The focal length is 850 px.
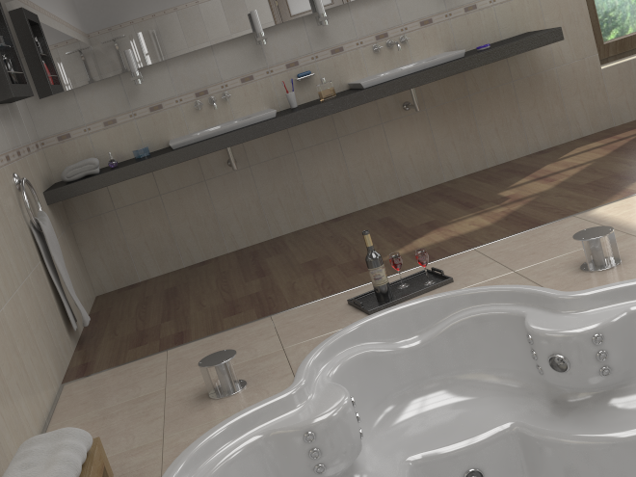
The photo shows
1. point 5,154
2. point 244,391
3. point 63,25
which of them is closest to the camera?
point 244,391

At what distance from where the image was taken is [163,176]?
5.43 m

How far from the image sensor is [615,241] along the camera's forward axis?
10.8ft

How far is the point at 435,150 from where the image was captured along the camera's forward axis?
5.69 meters

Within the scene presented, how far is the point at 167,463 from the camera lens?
2.72 m

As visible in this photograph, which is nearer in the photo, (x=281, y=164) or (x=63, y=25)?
(x=63, y=25)

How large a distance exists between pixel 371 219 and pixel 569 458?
8.30 ft

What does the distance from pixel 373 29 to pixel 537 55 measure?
1.11 meters

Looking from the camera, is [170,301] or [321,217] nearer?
[170,301]

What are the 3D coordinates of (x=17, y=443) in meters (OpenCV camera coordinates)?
(-1.06, 0.73, 2.99)

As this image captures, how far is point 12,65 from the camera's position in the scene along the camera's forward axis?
4595 mm

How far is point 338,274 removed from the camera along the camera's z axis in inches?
169

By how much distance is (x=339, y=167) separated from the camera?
18.4 feet

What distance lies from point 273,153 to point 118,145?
992 millimetres

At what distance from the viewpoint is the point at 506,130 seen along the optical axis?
5741 millimetres

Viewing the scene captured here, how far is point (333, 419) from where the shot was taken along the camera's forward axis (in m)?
2.86

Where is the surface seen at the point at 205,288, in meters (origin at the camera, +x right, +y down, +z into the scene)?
(-0.64, 0.28, 4.83)

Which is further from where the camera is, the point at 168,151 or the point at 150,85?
the point at 150,85

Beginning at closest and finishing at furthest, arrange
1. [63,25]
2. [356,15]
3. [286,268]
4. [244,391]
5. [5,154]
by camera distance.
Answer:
[244,391] → [5,154] → [286,268] → [63,25] → [356,15]

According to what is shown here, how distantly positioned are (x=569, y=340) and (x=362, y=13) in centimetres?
312

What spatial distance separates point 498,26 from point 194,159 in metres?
2.16

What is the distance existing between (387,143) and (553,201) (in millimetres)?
1472

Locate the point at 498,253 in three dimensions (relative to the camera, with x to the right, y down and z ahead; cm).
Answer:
(80, 7, 385)
